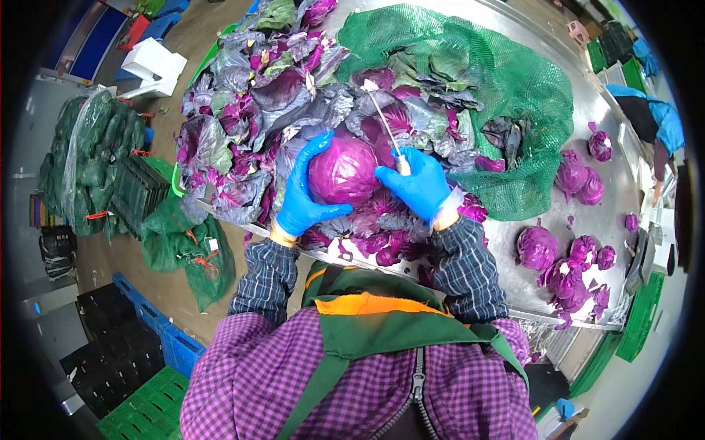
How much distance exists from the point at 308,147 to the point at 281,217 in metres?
0.117

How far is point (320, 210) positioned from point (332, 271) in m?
0.187

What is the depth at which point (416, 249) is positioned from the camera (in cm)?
47.7

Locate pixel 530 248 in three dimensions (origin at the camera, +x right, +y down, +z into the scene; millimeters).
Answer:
(437, 75, 409)

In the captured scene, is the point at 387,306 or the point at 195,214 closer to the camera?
the point at 387,306

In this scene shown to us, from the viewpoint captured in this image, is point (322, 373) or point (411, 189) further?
point (411, 189)

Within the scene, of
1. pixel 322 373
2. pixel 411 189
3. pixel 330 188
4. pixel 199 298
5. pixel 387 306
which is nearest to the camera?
pixel 322 373

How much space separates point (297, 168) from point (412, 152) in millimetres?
165

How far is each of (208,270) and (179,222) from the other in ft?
1.163

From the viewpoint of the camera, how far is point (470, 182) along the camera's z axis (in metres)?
0.449

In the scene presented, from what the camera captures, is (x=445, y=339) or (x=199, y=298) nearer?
(x=445, y=339)

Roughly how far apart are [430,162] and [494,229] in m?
0.370

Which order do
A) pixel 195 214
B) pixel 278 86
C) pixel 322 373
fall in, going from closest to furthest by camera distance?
pixel 322 373, pixel 278 86, pixel 195 214

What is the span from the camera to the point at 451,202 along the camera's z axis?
254 millimetres

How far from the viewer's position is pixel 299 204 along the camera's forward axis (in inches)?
12.86

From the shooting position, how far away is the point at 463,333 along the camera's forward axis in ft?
0.650

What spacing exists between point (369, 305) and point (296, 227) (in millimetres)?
162

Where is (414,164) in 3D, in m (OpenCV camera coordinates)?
(0.087, -0.069, 0.286)

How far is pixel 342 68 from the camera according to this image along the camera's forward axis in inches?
18.57

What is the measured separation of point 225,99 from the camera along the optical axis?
48.9 cm

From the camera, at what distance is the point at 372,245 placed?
0.522 m

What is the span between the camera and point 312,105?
0.490 meters

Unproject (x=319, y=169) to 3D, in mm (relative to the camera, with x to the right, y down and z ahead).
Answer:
(-41, -66, 305)
